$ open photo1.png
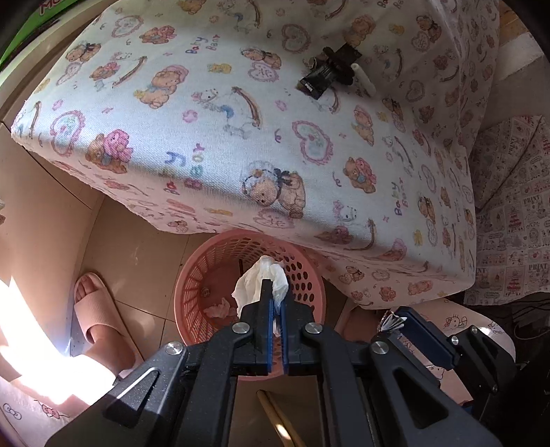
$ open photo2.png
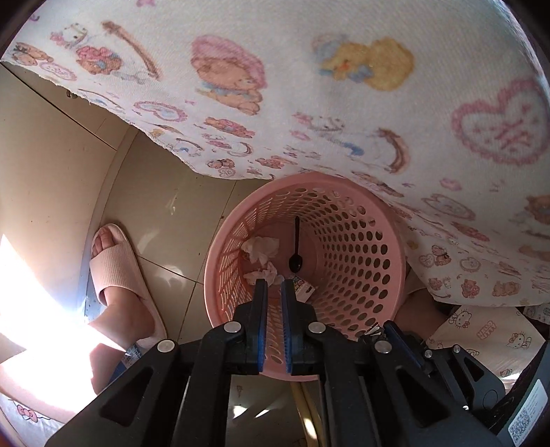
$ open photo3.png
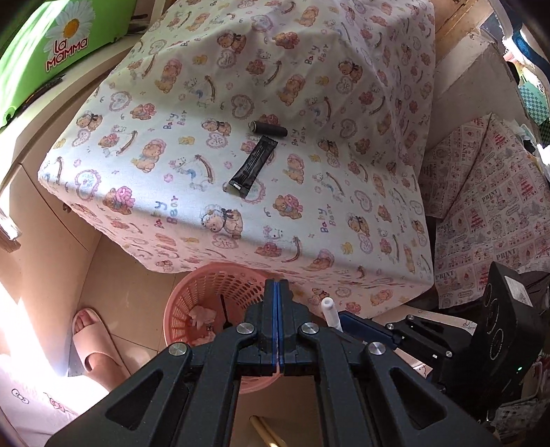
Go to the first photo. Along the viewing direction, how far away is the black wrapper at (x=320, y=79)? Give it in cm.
About 15.3 cm.
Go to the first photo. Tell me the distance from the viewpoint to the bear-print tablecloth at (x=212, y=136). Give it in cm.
Maybe 11.1 cm.
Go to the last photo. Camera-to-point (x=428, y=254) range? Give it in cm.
Its depth is about 30.9 cm.
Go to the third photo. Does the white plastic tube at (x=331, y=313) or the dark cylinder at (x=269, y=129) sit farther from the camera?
The dark cylinder, by depth.
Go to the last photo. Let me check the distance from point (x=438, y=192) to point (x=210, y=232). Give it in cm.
It's about 62.2 cm.
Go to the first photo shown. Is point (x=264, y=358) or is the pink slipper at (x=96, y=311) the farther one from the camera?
That would be the pink slipper at (x=96, y=311).
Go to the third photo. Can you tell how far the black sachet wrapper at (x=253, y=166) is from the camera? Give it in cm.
Looks like 22.3 cm.
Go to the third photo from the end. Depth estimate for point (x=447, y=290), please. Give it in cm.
Maybe 24.9 cm.
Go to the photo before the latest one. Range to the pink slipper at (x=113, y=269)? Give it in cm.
Looks like 30.3 cm.
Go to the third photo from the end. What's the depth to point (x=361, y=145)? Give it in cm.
It's roughly 16.0 cm from the lens.
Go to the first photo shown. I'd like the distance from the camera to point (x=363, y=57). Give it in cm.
I'd say 17.0 cm.
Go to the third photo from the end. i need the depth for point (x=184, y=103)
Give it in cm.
Approximately 10.9 cm.
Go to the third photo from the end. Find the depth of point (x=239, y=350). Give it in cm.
Its depth is about 7.0 cm.
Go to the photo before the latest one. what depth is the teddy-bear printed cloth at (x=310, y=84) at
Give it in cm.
Maybe 4.4 cm.
